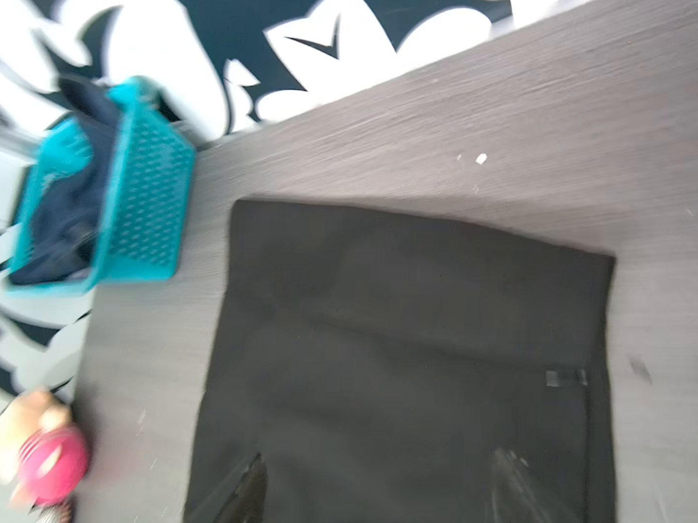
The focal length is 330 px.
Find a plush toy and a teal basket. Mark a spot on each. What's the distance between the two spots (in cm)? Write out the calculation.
Plush toy: pixel (34, 449), depth ≈ 46.5 cm
Teal basket: pixel (142, 217), depth ≈ 42.8 cm
Difference across the image ≈ 35.2 cm
Depth difference = 46.5 - 42.8 = 3.7 cm
Distance = sqrt(difference across the image^2 + depth difference^2) = sqrt(35.2^2 + 3.7^2) = 35.4 cm
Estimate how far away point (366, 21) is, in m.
0.334
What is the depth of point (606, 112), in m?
0.238
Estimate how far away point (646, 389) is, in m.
0.197
